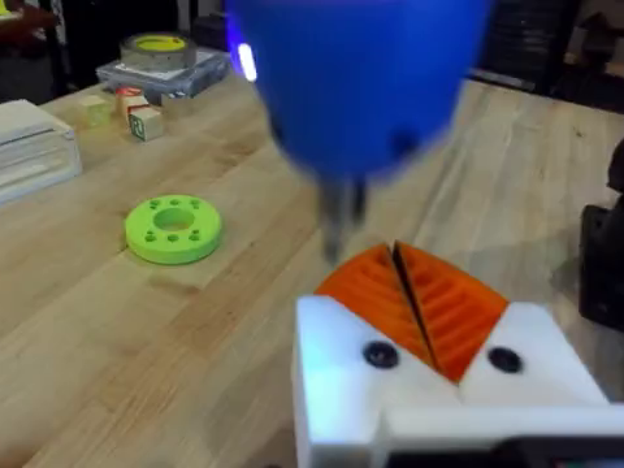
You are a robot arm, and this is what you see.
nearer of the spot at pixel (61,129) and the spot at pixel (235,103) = spot at pixel (61,129)
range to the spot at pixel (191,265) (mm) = 413
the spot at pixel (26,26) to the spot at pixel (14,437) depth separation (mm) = 1023
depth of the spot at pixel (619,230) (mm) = 443
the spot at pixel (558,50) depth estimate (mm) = 1638
